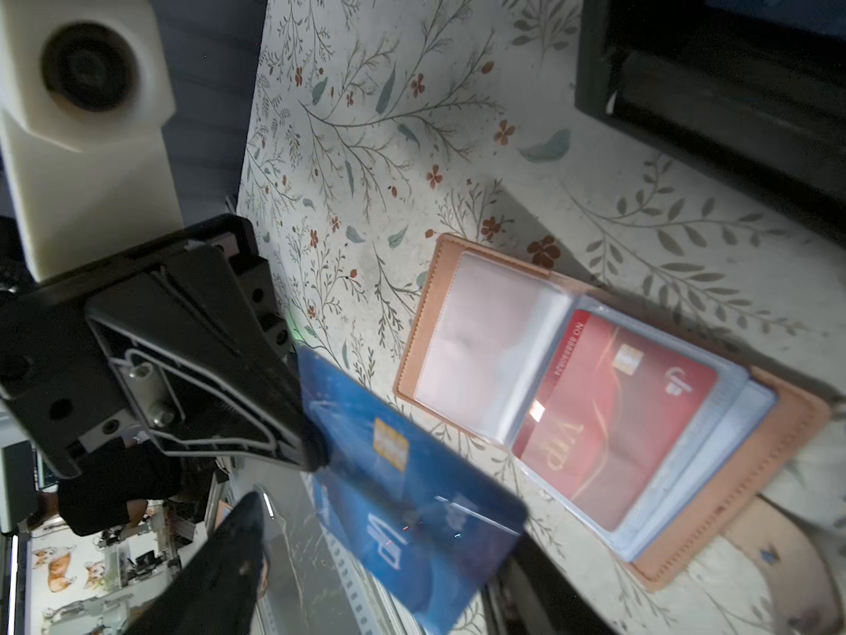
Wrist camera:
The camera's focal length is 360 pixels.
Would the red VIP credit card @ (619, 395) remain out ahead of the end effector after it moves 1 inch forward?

yes

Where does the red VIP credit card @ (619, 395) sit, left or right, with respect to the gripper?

right

